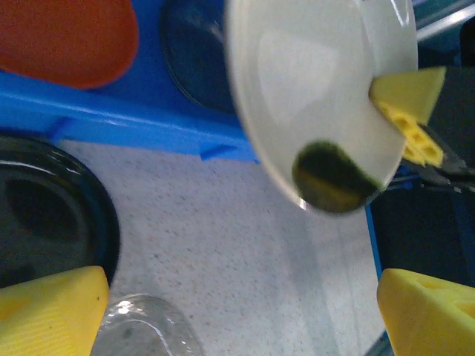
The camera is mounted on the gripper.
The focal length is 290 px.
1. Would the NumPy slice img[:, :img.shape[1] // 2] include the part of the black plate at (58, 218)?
Yes
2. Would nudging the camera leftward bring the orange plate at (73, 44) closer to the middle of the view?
Yes
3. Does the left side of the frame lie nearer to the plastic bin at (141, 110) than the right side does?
Yes
